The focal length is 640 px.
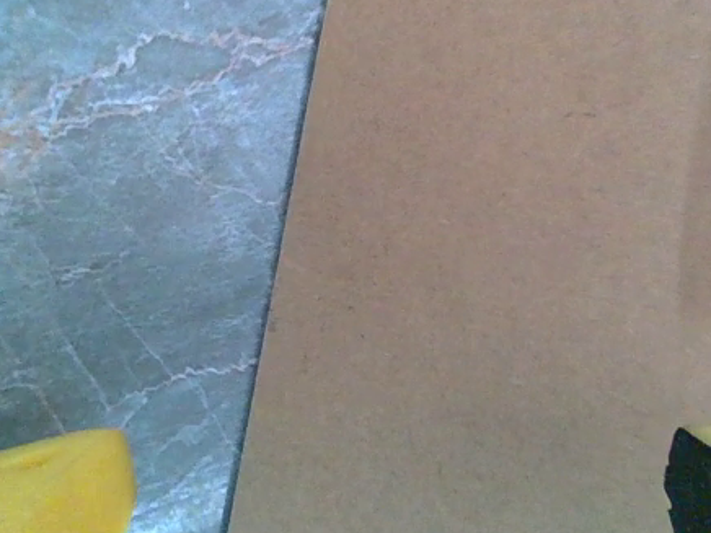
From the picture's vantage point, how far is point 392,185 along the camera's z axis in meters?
0.124

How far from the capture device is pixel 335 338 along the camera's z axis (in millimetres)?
127

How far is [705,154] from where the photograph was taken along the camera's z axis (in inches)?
4.30

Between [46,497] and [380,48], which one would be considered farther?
[380,48]

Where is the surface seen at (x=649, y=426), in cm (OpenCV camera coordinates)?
(5.2, 2.8, 11.2)

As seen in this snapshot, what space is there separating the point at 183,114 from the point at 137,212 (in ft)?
0.059

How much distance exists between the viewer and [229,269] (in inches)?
4.66

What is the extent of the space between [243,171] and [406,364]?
48mm

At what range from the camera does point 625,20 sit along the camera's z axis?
112 millimetres

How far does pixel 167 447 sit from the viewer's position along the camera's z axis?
0.117m

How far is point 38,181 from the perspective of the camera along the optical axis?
0.098m

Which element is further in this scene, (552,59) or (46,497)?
(552,59)

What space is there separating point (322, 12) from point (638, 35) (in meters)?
0.059

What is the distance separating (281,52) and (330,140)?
0.019m

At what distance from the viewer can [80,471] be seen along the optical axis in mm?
85

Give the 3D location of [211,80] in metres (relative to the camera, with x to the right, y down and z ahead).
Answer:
(-0.025, -0.032, 0.110)

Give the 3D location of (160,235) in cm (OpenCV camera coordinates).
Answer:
(-3.3, -0.5, 11.0)

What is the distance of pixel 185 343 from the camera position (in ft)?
0.379

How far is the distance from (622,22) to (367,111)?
0.165 ft

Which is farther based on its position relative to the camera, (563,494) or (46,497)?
(563,494)

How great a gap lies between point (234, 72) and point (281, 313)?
0.046 m
